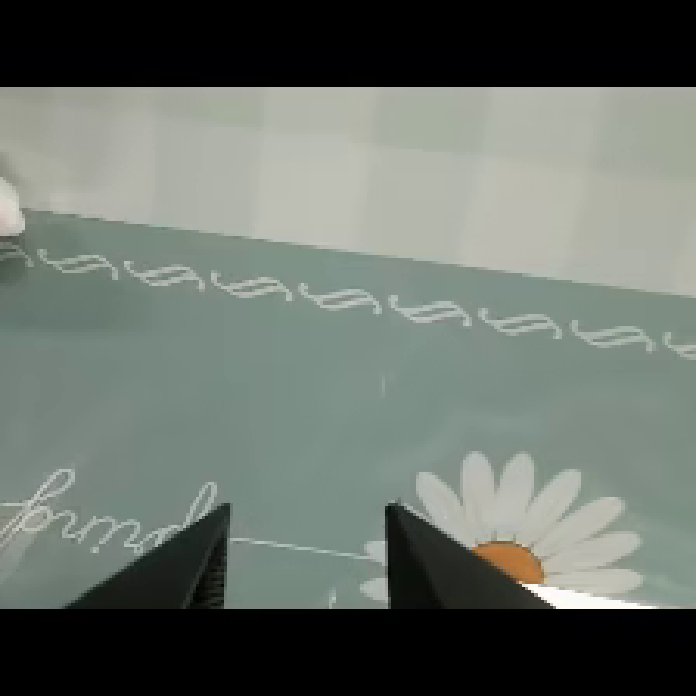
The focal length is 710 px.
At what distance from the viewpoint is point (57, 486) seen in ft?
1.060

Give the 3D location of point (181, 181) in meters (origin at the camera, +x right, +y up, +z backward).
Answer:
(-0.047, 0.080, -0.277)

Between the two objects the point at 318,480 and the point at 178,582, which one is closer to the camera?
the point at 178,582

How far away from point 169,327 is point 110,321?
25 mm

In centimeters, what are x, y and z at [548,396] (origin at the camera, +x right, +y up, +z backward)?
(10.0, -0.3, -28.8)

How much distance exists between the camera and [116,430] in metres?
0.312

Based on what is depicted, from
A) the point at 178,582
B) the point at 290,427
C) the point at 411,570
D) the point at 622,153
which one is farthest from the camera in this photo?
the point at 290,427

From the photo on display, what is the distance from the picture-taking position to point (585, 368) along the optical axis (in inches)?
11.14

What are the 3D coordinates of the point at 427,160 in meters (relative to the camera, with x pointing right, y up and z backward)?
(0.047, 0.085, -0.265)

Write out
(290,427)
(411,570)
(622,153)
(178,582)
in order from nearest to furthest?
(178,582), (411,570), (622,153), (290,427)

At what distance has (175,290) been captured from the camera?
0.291 m

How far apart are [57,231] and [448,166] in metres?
0.156

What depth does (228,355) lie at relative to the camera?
29.7 cm

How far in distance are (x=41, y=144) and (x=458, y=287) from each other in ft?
0.560

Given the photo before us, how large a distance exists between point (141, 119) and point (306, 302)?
0.093 meters

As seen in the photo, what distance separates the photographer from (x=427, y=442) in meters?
0.300

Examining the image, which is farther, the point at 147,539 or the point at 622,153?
the point at 147,539

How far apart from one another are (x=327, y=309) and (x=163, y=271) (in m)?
0.068

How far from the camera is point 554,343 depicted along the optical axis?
28.1 centimetres

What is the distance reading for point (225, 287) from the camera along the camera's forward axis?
288 mm

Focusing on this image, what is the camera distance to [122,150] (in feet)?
0.903

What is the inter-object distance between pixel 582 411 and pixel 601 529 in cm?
5.5
